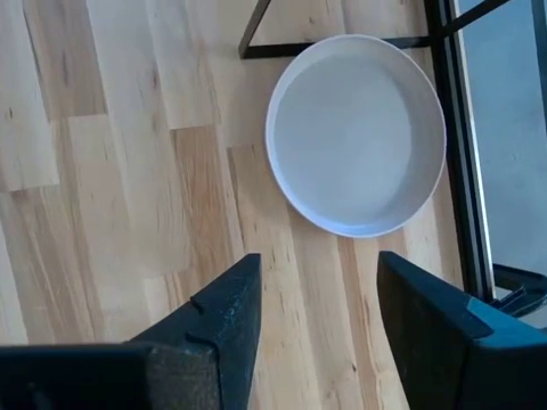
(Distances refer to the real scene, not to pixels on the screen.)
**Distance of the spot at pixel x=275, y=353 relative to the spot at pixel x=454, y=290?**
11.5 in

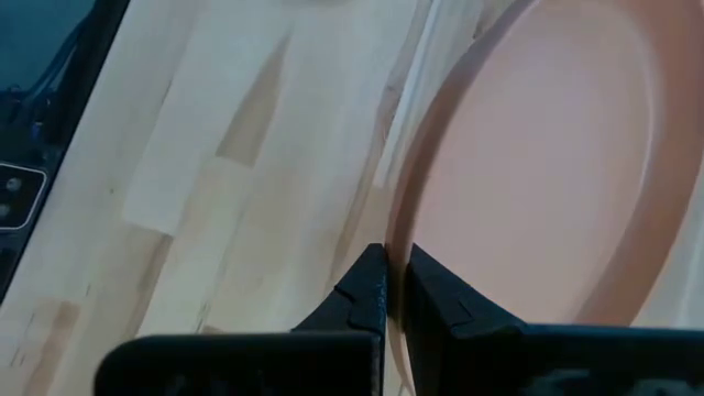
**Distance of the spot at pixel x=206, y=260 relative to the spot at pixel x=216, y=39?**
7.0 in

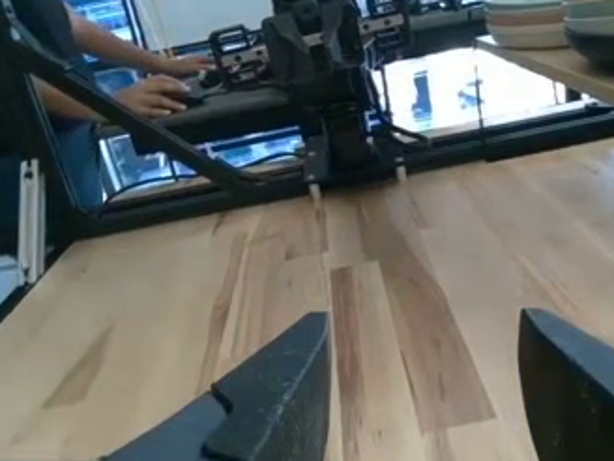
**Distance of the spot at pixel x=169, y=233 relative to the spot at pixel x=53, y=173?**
6.2 in

